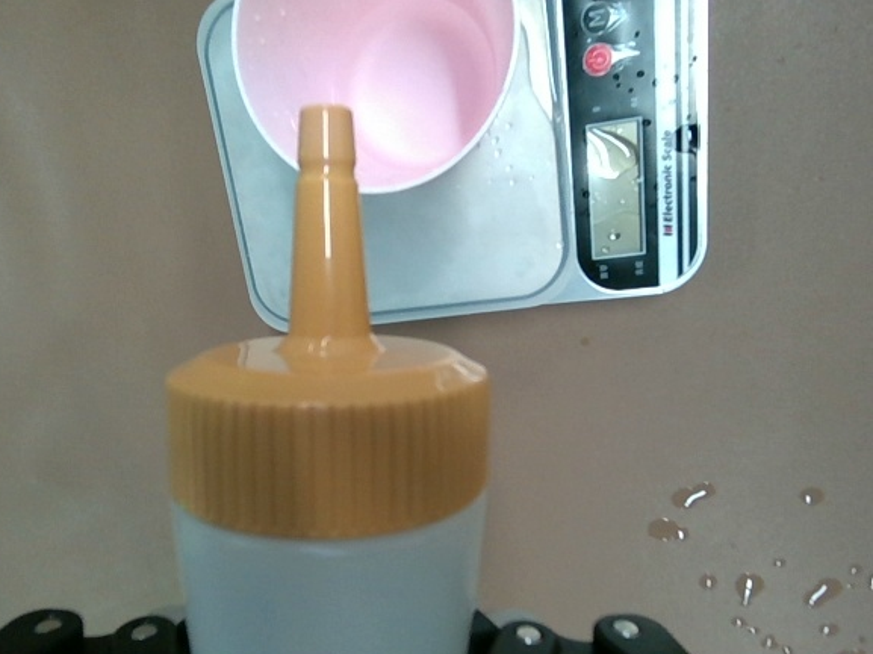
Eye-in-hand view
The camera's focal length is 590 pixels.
the pink cup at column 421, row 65 depth along approach from the jaw tips (millimeters)	78
